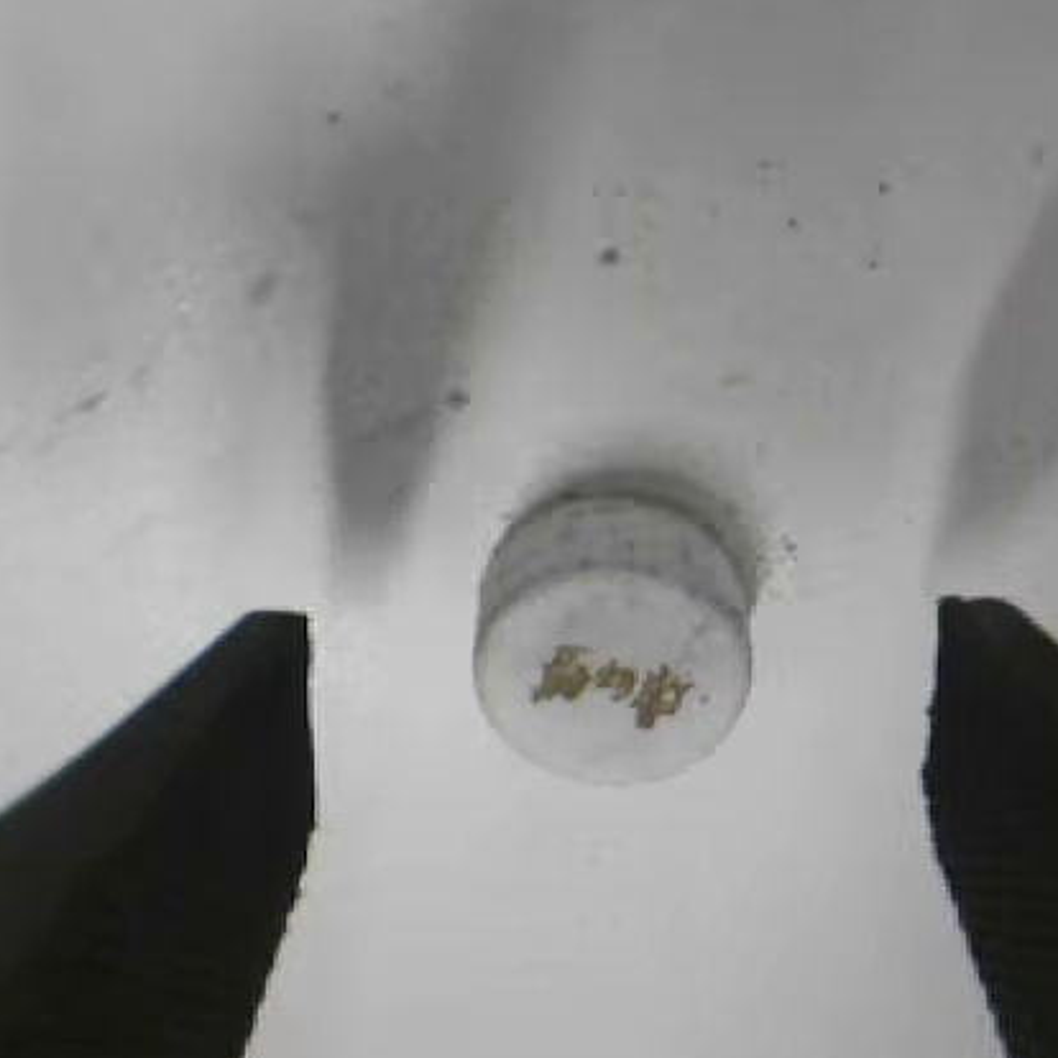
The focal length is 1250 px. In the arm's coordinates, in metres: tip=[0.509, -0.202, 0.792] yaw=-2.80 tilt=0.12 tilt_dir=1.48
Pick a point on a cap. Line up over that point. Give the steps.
Cap: pixel (612, 640)
Going straight down, the gripper lands at: (628, 687)
Error right in the picture ≈ -0.002 m
Error up in the picture ≈ 0.006 m
Picture right, in the arm's axes = (cos(yaw), sin(yaw)) = (cos(-2.80), sin(-2.80)) = (-0.942, -0.335)
Picture up, in the arm's axes = (-sin(yaw), cos(yaw)) = (0.335, -0.942)
Move = error right · picture right + error up · picture up = -0.002 · (-0.942, -0.335) + 0.006 · (0.335, -0.942) = (0.004, -0.005) m
Goal = tip + move = (0.509, -0.202) + (0.004, -0.005) = (0.513, -0.207) m
Length of the move = √(0.004² + (-0.005)²) = 0.006 m
Lined up already (within 0.02 m)? 0.006 < 0.02, so yes
